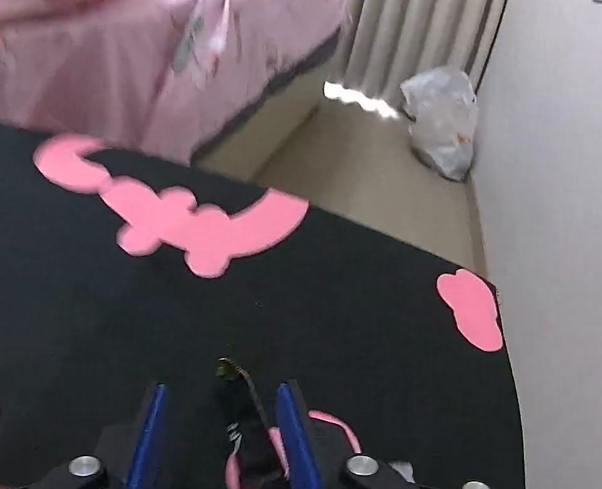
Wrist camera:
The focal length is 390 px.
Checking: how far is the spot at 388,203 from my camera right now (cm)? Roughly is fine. The spot at 388,203 sits about 127 centimeters away.
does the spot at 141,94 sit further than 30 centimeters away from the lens Yes
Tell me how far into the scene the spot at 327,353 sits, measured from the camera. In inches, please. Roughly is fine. About 8 inches.
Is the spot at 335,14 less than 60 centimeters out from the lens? No
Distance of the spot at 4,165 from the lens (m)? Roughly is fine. 0.23 meters from the camera.
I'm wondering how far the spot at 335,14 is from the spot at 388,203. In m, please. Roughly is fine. Around 0.70 meters, point to point.
